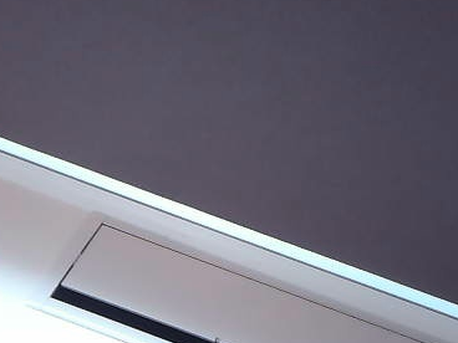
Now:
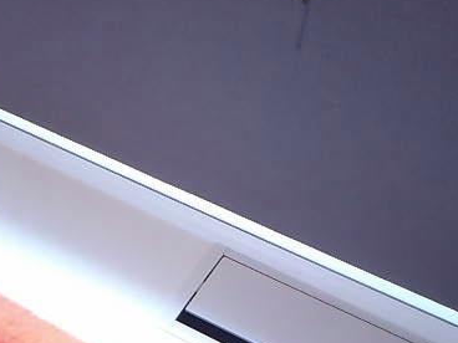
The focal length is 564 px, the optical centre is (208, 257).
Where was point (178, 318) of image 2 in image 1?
[53, 295]
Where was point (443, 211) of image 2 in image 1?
[323, 162]
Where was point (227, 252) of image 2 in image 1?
[107, 221]
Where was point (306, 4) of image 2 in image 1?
out of view
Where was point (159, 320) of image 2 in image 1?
[28, 298]
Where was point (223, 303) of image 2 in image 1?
[105, 275]
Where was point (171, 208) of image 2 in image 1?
[43, 177]
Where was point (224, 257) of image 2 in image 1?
[103, 226]
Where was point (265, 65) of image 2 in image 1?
[128, 10]
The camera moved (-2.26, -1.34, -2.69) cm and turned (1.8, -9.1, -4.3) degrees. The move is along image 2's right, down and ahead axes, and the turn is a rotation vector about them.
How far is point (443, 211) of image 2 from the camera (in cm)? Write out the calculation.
In image 1: (323, 162)
Lens distortion: small
Corrected for the turn = (323, 162) rotated by (-1.8, 9.1, 4.3) degrees = (426, 189)
Parallax in y = 189 − 211 = -22 px
Pixels from centre = 189 − 257 = -68 px
Depth = (focal length × move down − pixels from centre × move ahead) / parallax = (564 × (-1.34) − (-68) × (-2.69)) / (-22) = (-755.76 − 182.92) / (-22) = -938.68 / (-22) = 42.7 cm
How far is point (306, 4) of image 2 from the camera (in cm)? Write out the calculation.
In image 1: out of view, so can't triangulate
Estimated depth ≈ 38.3 cm
